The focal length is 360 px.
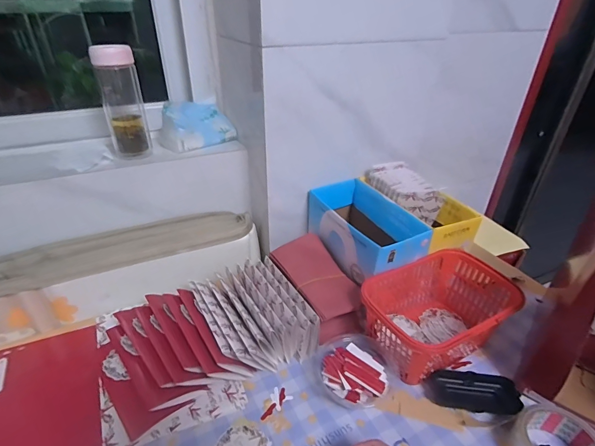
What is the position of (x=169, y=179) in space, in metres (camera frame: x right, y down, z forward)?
(-0.245, -0.083, 0.684)

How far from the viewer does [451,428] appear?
0.45 metres

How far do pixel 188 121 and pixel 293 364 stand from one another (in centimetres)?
46.6

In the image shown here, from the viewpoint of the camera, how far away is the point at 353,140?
27.67 inches

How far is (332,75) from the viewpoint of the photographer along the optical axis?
615 mm

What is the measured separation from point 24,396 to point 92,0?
2.820ft

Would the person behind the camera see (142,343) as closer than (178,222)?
Yes

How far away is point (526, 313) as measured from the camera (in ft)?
2.06

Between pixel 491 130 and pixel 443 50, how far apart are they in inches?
16.46

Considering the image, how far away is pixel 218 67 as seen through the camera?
73.4 cm

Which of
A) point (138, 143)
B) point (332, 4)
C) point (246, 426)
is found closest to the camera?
point (246, 426)

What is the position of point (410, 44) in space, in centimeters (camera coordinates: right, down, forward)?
(20.1, -31.8, 65.0)

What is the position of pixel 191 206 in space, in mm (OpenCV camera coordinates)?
(-214, -33, 720)

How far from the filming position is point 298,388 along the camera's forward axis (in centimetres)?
50.9

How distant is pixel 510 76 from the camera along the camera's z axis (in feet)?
3.10

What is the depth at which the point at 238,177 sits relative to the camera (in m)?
0.74

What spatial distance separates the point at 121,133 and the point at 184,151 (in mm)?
110

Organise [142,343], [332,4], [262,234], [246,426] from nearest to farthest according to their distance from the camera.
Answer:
1. [246,426]
2. [142,343]
3. [332,4]
4. [262,234]

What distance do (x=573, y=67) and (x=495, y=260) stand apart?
84.3 centimetres

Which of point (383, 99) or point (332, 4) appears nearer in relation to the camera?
point (332, 4)

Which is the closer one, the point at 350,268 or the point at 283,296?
the point at 283,296

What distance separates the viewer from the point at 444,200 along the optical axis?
26.86 inches

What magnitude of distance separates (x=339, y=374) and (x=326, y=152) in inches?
15.77
